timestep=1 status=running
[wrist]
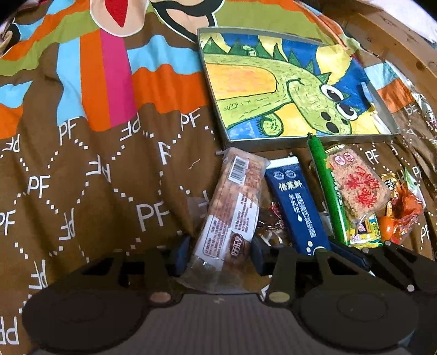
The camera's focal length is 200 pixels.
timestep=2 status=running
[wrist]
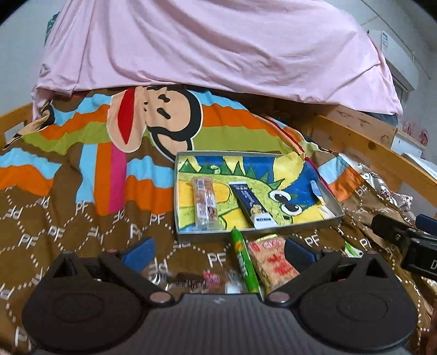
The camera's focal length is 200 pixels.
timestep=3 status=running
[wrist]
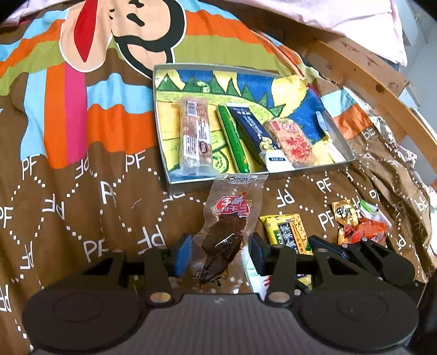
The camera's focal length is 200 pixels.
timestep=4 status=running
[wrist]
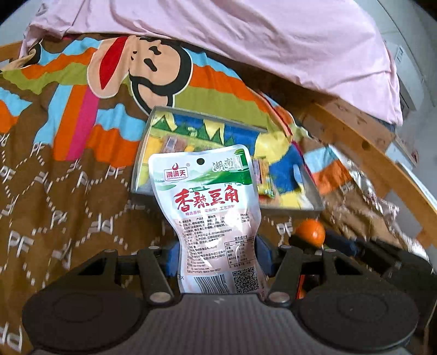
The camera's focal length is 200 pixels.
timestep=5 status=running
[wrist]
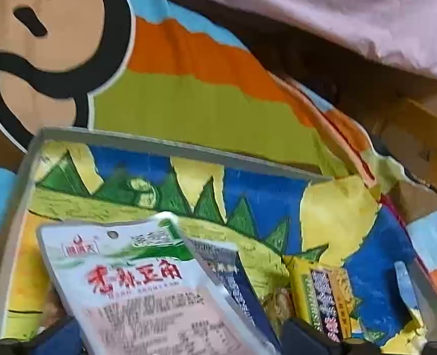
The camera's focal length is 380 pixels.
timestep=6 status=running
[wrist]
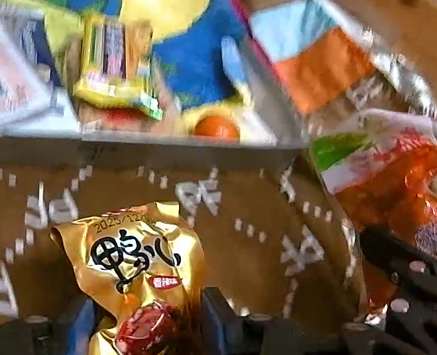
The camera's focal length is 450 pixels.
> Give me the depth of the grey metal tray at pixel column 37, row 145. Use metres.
~0.222 m
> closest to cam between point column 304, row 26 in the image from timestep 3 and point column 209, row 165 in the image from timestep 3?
Point column 209, row 165 in the image from timestep 3
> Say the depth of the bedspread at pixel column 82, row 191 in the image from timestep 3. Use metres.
~0.190 m
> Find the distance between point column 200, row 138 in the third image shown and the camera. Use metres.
~0.254 m
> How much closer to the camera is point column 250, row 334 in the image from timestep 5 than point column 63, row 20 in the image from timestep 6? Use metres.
0.149 m
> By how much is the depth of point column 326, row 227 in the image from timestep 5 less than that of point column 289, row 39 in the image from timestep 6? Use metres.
0.081 m
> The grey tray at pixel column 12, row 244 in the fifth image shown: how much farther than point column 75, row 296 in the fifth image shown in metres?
~0.036 m
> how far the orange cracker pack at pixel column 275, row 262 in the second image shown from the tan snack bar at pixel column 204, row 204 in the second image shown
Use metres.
~0.162 m
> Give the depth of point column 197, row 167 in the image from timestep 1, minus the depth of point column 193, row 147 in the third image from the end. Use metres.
-0.189 m
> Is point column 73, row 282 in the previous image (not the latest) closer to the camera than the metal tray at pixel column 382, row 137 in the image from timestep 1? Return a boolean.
True
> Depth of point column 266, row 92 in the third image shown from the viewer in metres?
~0.403 m
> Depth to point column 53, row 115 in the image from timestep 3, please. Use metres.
~0.205 m
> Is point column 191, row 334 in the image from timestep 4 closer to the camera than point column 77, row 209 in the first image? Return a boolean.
True
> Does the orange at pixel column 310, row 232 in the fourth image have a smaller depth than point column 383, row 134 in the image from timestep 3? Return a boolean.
True
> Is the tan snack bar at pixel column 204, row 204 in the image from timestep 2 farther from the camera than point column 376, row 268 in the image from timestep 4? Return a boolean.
True
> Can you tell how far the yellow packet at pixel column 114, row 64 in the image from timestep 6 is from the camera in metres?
~0.276 m
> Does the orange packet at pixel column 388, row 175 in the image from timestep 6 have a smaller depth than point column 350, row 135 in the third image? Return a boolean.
True
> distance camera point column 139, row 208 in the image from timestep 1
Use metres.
~0.171 m
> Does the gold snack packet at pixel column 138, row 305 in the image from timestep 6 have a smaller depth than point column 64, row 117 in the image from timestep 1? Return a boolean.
True
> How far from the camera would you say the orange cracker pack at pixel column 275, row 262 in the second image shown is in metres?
~0.274 m
